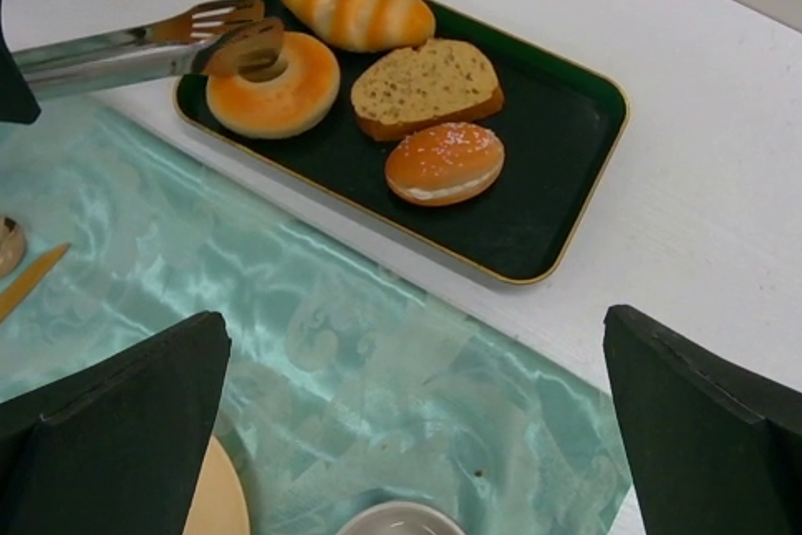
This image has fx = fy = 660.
**The cutlery at (x=24, y=284): how far in front of the fingers, along the direction the hand points? No need to be exact. Say it as you would aloud.**
Nineteen centimetres

**On which side, left or right, of the fingers is the cutlery at (x=24, y=284)?**
Left

